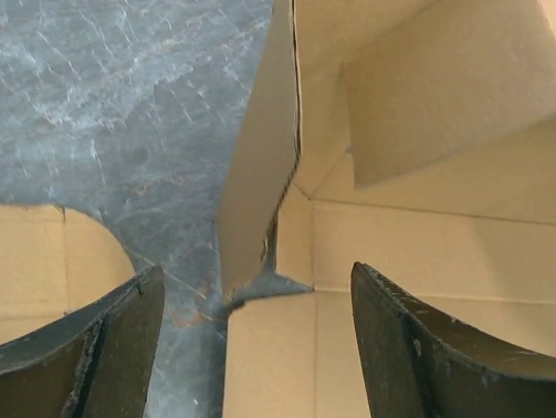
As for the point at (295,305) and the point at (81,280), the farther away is the point at (295,305).
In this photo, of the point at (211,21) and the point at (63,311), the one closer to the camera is the point at (63,311).
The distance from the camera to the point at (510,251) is 317 mm.
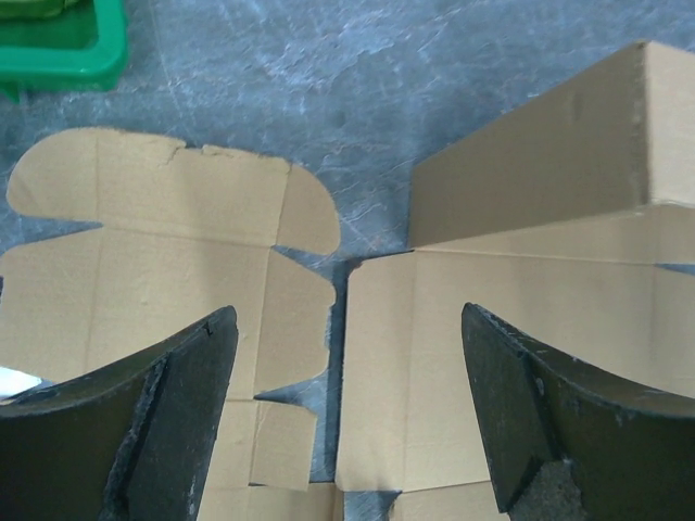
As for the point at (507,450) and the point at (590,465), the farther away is the point at (507,450).
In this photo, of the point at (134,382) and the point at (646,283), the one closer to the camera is the point at (134,382).
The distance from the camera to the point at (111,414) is 72 mm.
